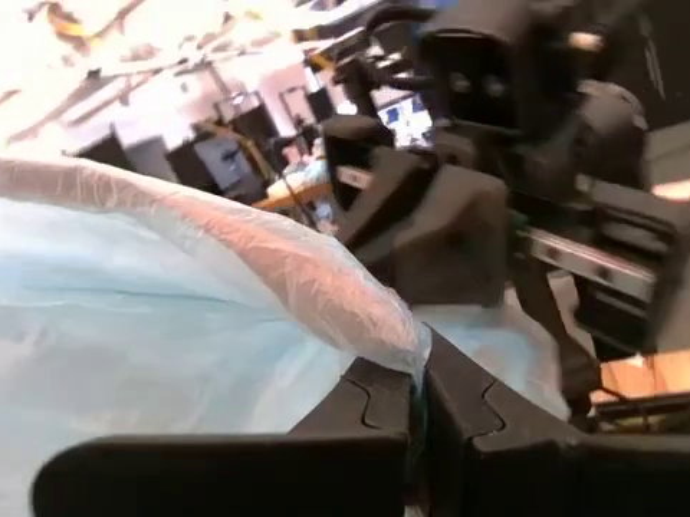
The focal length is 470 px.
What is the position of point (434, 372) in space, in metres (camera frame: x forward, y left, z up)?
(0.076, -0.015, -0.019)

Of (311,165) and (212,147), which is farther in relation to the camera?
(212,147)

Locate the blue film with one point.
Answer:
(122, 331)

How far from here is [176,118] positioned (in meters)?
4.478

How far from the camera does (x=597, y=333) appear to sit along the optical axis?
0.562 ft

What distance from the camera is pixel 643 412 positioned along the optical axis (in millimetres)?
621

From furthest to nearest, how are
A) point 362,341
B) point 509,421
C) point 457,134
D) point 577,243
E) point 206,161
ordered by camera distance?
1. point 206,161
2. point 457,134
3. point 577,243
4. point 362,341
5. point 509,421

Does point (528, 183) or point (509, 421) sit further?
point (528, 183)

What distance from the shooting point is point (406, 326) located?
90 millimetres

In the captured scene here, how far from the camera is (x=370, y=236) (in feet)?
0.612

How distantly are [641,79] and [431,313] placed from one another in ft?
7.101

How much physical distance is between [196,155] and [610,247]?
4.456 metres

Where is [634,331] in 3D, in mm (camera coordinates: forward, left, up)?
(158, -102, -26)

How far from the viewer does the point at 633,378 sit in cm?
69.7

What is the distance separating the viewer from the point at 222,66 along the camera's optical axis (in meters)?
4.565

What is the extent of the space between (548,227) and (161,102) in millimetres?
4846

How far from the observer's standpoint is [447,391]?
70 millimetres
